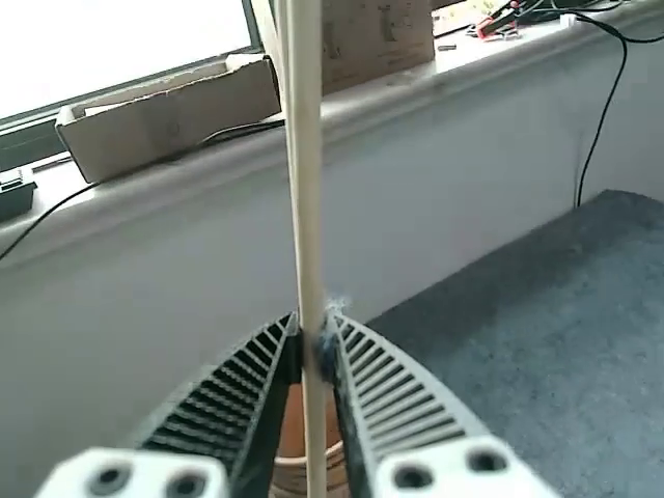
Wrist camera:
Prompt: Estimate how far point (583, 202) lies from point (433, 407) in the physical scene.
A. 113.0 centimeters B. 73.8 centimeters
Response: B

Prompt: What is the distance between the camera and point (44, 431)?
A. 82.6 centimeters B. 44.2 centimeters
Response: B

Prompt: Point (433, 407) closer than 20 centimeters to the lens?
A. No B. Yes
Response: B

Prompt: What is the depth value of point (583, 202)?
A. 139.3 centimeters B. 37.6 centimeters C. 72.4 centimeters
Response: C

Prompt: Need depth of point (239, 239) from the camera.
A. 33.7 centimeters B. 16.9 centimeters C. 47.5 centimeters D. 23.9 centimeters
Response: C

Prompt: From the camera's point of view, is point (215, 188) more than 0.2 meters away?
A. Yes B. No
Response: A

